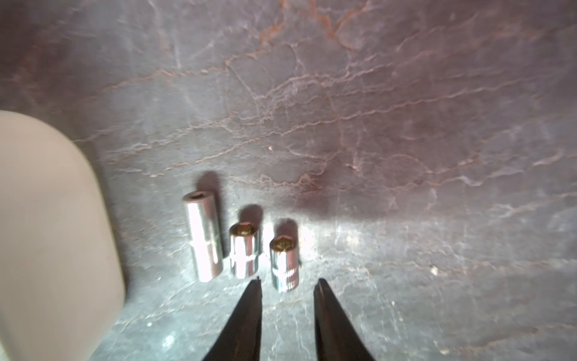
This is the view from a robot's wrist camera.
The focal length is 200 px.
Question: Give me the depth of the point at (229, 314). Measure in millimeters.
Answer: 146 mm

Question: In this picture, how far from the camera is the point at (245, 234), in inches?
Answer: 4 in

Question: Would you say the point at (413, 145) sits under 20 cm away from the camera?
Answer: yes

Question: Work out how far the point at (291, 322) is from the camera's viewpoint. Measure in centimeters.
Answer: 14 cm

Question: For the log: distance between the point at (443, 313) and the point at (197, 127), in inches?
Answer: 7 in

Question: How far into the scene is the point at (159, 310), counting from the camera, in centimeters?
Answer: 15 cm

